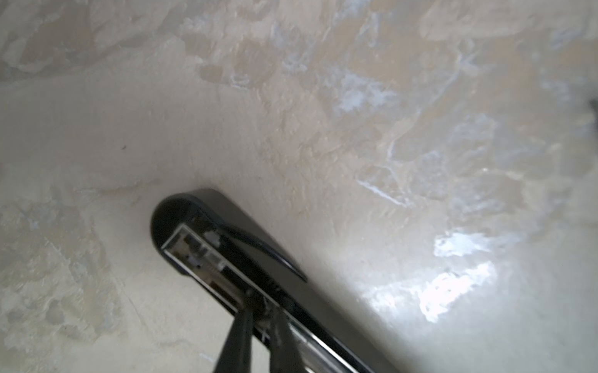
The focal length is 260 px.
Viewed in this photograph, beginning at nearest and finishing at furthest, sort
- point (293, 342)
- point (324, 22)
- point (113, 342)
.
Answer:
point (293, 342) < point (324, 22) < point (113, 342)

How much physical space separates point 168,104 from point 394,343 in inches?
5.68

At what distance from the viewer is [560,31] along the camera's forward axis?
106 millimetres

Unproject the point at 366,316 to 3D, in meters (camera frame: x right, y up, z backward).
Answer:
(0.029, -0.056, -0.126)

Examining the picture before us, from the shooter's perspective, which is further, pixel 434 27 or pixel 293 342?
pixel 434 27

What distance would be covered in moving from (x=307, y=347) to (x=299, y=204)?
53 mm

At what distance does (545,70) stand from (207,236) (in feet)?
0.453

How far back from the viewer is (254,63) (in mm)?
104

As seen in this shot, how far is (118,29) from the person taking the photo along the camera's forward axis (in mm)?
100

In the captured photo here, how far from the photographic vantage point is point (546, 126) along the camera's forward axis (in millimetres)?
112

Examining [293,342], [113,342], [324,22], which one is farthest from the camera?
[113,342]

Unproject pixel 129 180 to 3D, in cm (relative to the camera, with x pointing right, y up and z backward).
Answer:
(-8.2, 0.3, -11.3)

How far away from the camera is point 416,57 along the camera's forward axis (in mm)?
106

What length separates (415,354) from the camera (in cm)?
13.0

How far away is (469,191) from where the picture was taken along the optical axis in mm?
116

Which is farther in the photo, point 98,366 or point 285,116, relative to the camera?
point 98,366

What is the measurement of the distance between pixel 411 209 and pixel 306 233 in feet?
0.147

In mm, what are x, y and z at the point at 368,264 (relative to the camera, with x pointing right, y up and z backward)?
(29, -32, -122)

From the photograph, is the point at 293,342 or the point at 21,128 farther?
the point at 21,128

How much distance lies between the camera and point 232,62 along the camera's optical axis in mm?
104

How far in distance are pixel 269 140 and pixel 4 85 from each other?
13.4 cm

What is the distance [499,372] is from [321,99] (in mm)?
136

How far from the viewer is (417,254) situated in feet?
0.397
